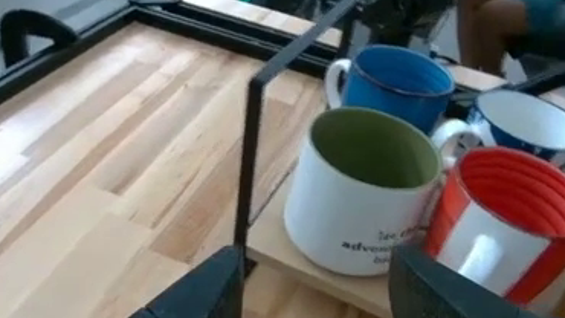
* **end effector advance needed to reach the red mug seen at 527,237:** 15 centimeters
* **tool tip to the blue mug seen at 516,123:** 31 centimeters
* **the red mug seen at 527,237 horizontal offset from tool tip:** right by 13 centimeters
